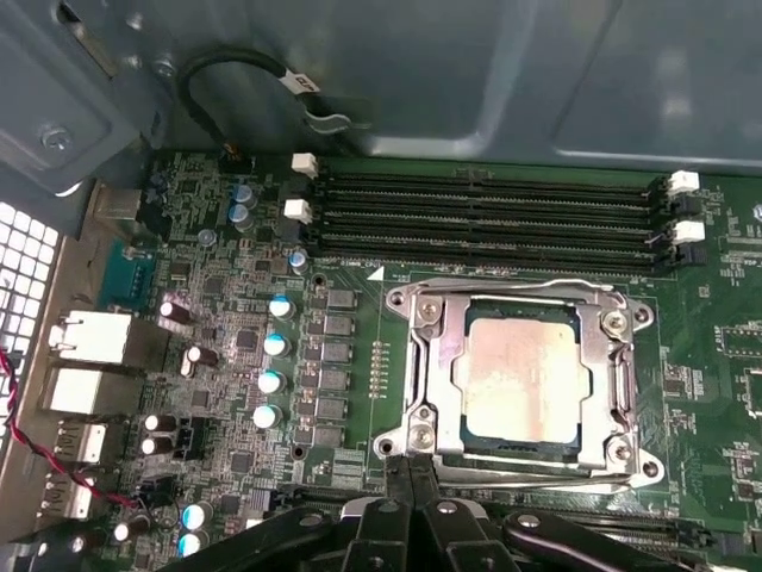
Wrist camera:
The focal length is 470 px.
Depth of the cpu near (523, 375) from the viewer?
17 cm.
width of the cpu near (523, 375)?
5 cm.
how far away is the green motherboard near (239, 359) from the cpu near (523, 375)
11 cm.
